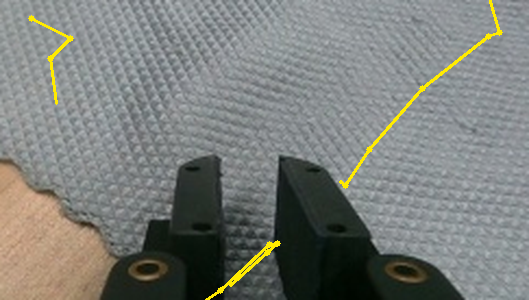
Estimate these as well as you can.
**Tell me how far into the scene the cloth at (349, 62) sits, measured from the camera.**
about 5.9 inches

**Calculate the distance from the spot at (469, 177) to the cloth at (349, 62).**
about 1.9 inches

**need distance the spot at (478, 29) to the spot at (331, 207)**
about 4.6 inches

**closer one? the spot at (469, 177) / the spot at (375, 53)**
the spot at (469, 177)

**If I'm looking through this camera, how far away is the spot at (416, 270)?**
about 2.8 inches

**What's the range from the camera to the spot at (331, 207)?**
about 3.2 inches

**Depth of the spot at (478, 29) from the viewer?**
about 6.7 inches

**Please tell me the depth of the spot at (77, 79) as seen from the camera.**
about 5.1 inches

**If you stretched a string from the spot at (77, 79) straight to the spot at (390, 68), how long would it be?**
about 3.7 inches

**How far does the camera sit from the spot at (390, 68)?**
about 5.9 inches

